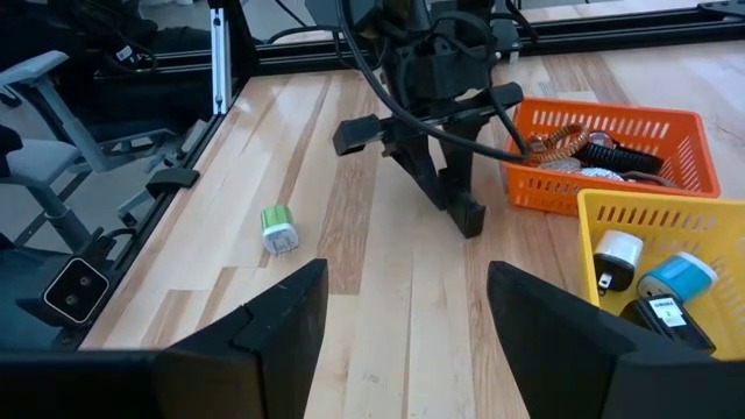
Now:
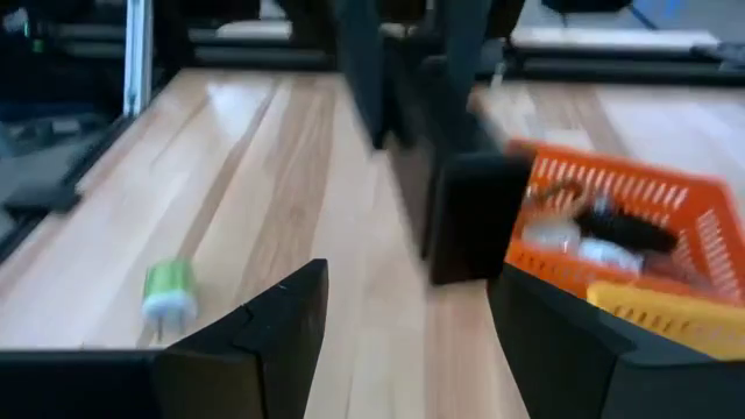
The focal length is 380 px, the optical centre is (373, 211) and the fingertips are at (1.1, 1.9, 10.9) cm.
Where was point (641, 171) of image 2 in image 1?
[630, 113]
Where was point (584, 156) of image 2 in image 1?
[582, 106]
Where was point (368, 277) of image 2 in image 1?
[417, 213]
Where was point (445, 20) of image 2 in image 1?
[453, 10]
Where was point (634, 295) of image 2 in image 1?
[615, 194]
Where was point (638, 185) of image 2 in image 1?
[628, 124]
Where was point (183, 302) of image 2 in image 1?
[288, 232]
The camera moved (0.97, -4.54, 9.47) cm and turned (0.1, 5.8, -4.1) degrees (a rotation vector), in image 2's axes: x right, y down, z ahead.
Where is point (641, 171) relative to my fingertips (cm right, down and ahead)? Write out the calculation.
In image 1: (630, 113)
Lens distortion: small
Corrected for the turn = (630, 113) rotated by (-0.1, -5.8, 4.1) degrees = (583, 136)
Disparity in x = 583 - 641 = -58 px
Pixels from centre = 583 - 373 = 210 px
Depth = (focal length · move right - pixels from centre · move ahead) / disparity = (380 · 0.97 - 210 · 9.47) / (-58) = (368.6 - 1988.7) / (-58) = -1620.1 / (-58) = 27.9 cm
Right of the camera ≈ 20.0 cm
Down from the camera ≈ -2.9 cm
Offset = (right, down, depth) - fingertips = (20.0, -2.9, 27.9) - (1.1, 1.9, 10.9) = (18.9, -4.8, 17.0) cm
Between the fingers? no
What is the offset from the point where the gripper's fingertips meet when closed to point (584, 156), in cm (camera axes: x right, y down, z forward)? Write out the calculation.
In image 1: (582, 106)
Lens distortion: small
Corrected for the turn = (582, 106) rotated by (-0.1, -5.8, 4.1) degrees = (541, 125)
Disparity in x = 541 - 584 = -43 px
Pixels from centre = 541 - 373 = 168 px
Depth = (focal length · move right - pixels from centre · move ahead) / disparity = (380 · 0.97 - 168 · 9.47) / (-43) = (368.6 - 1590.96) / (-43) = -1222.36 / (-43) = 28.4 cm
Right of the camera = (x - centre x) · depth / focal length = (584 - 373) · 28.4 / 380 = 15.8 cm
Down from the camera = (y - centre y) · depth / focal length = (156 - 211) · 28.4 / 380 = -4.1 cm
Offset = (right, down, depth) - fingertips = (15.8, -4.1, 28.4) - (1.1, 1.9, 10.9) = (14.7, -6.0, 17.5) cm
Between the fingers? no
